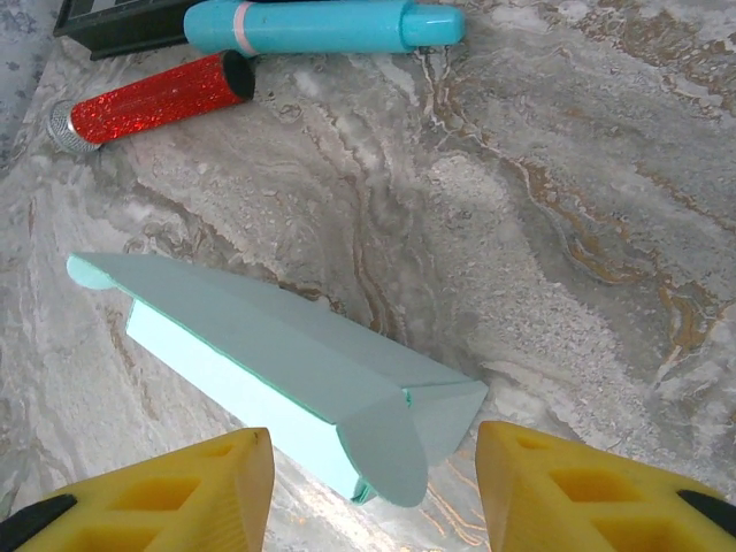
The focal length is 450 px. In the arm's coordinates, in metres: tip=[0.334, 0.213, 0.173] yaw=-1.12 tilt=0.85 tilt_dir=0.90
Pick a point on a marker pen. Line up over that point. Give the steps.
Marker pen: pixel (346, 25)
Where the gripper would land: (513, 425)
Gap right in the image ≈ -0.072 m
Gap up in the image ≈ 0.255 m
Image right, in the arm's axes = (cos(yaw), sin(yaw)) = (cos(-1.12), sin(-1.12)) = (0.436, -0.900)
Image up, in the arm's axes = (-sin(yaw), cos(yaw)) = (0.900, 0.436)
Move = gap right × image right + gap up × image up = -0.072 × (0.436, -0.900) + 0.255 × (0.900, 0.436) = (0.198, 0.176) m
Target = tip + move = (0.334, 0.213) + (0.198, 0.176) = (0.532, 0.389) m
Distance to move = √(0.198² + 0.176²) = 0.265 m
Lined up already (within 0.02 m)? 0.265 ≥ 0.02, so no
